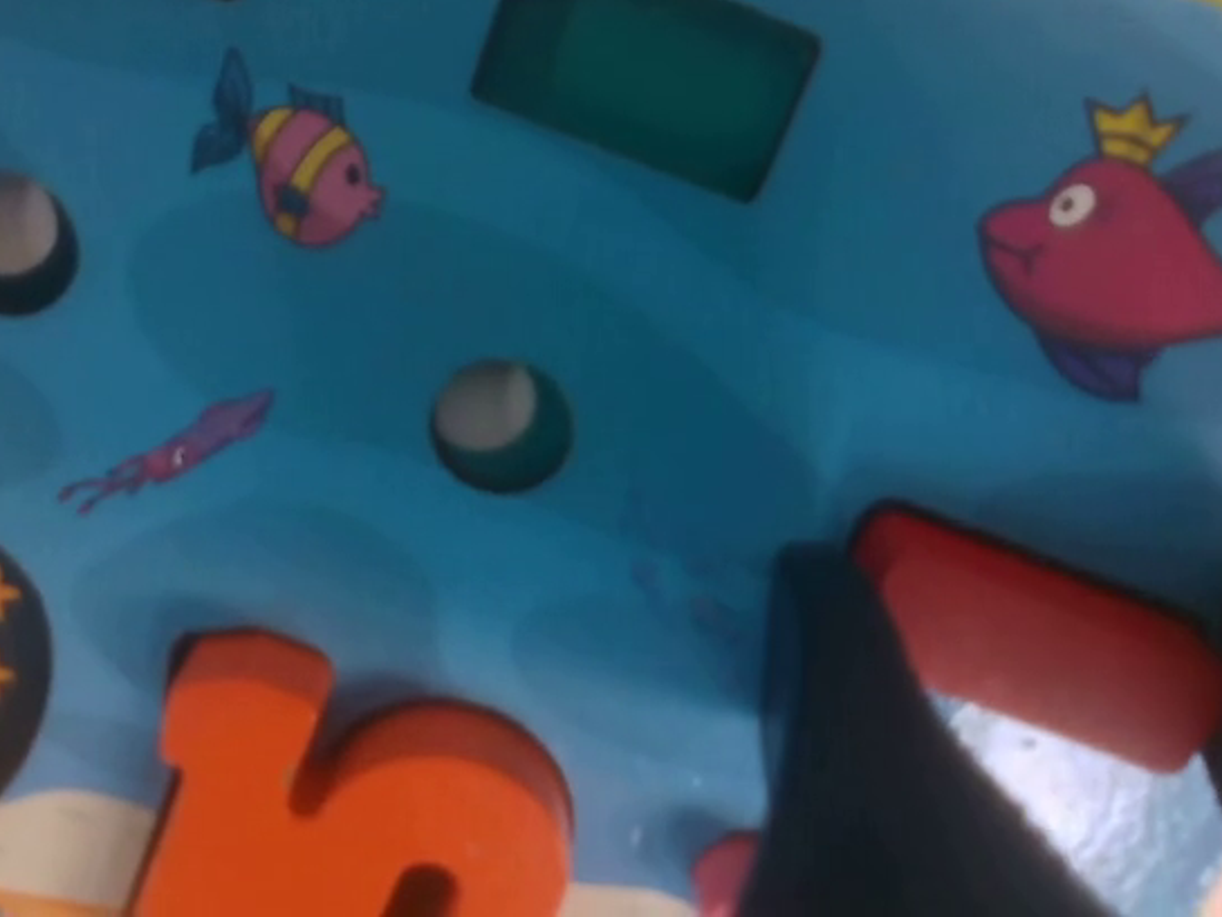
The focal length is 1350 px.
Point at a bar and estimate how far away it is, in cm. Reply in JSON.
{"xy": [1048, 631], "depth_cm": 12.2}
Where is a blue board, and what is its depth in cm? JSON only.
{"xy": [389, 290], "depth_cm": 12.3}
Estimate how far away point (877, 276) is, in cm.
12.1
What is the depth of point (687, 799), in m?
0.138
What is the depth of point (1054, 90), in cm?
11.6
